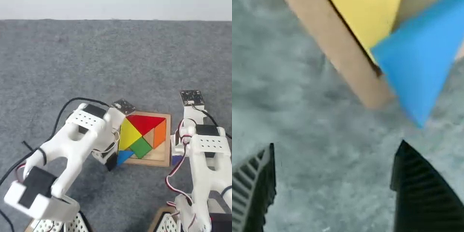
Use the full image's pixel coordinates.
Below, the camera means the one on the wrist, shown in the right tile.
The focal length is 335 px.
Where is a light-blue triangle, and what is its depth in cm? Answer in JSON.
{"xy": [424, 53], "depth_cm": 9.6}
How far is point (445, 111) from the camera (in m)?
0.132
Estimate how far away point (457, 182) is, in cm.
15.6
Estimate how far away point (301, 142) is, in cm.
13.4
